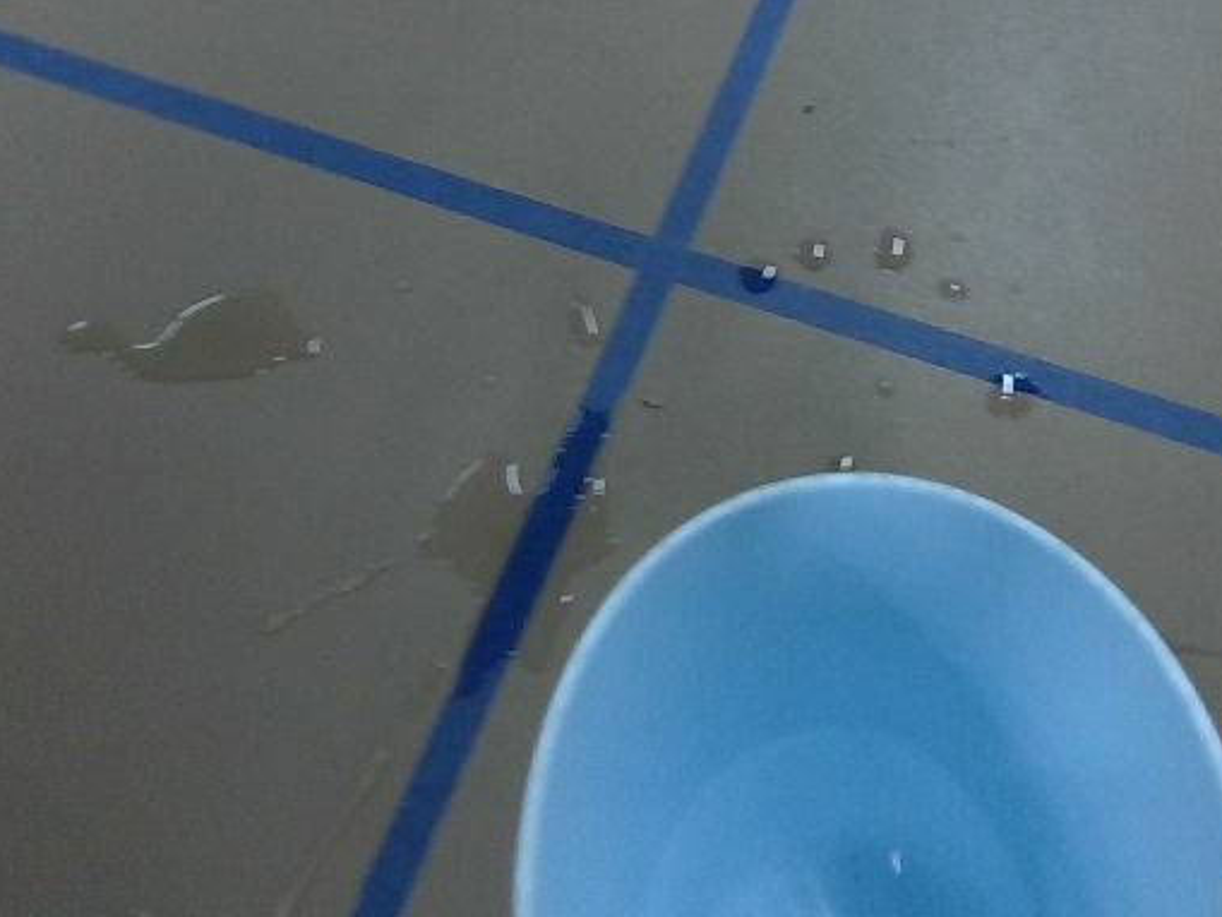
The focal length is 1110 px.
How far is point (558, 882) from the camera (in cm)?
14.3
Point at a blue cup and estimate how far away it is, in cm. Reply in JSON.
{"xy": [932, 658], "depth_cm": 17.4}
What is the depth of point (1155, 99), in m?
0.304
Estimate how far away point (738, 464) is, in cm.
25.9
